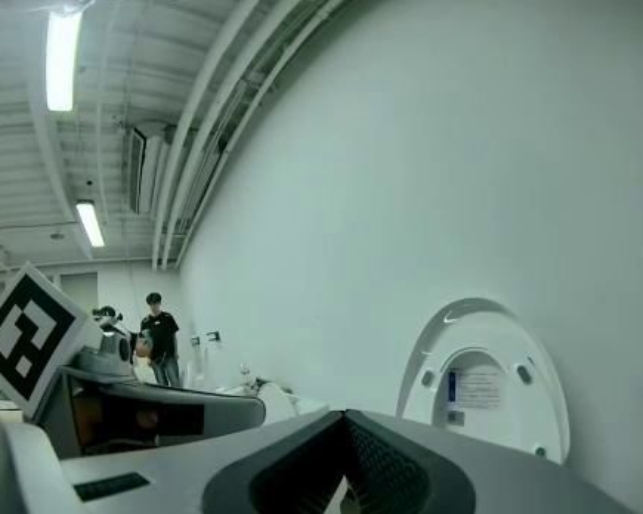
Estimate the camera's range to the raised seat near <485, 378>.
0.40 m
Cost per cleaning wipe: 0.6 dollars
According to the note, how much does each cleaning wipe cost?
0.6 dollars
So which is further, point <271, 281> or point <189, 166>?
Point <189, 166>
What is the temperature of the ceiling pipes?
Can't tell from the photo.
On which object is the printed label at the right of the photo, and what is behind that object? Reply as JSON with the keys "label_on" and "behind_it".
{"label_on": "raised white toilet seat or lid", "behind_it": "plain pale wall"}
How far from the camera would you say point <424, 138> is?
0.69 m
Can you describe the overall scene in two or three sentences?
This is a wide-angle indoor view of a room with a plain pale wall, exposed pipes and bright strip lights on the ceiling. Dark and grey gripper parts fill the bottom edge, with a black-and-white square marker at the left. A person in a dark top stands in the background, and a raised white toilet seat or lid is on the right.
